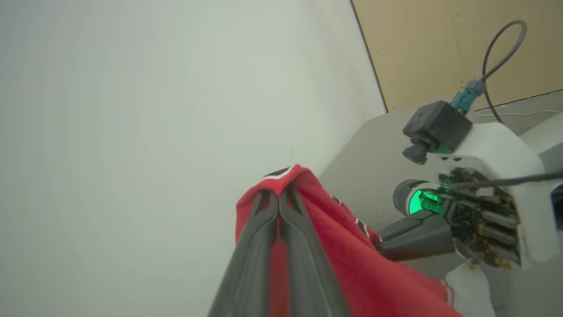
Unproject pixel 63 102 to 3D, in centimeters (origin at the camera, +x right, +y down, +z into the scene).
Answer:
(-43.4, -9.8, 40.5)

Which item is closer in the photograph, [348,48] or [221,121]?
[221,121]

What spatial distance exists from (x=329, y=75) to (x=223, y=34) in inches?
23.07

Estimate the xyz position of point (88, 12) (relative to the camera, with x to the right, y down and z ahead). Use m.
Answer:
(-0.434, -0.314, 0.453)

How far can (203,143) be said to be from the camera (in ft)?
1.93

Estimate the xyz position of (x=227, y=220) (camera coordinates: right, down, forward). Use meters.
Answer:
(-0.150, 0.191, 0.596)

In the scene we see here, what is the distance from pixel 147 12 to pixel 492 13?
1.35 m

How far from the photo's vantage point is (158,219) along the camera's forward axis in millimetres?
484

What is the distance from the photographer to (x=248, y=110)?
28.00 inches

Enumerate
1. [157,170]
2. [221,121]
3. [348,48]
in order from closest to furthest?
1. [157,170]
2. [221,121]
3. [348,48]

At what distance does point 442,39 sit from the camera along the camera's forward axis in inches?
40.76

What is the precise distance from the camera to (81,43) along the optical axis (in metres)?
0.44

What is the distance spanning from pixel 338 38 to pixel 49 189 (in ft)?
4.39

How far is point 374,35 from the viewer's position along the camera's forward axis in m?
1.24

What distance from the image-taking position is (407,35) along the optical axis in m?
1.12

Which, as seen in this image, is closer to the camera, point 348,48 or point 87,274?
point 87,274

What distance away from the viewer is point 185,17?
610 millimetres

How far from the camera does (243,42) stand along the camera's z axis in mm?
740

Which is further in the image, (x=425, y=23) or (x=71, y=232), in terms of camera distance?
(x=425, y=23)

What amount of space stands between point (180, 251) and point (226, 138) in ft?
1.04

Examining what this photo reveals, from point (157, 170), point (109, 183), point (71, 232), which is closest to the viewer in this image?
point (71, 232)

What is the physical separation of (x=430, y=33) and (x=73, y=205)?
1502 mm

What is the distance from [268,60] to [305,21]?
1.261ft
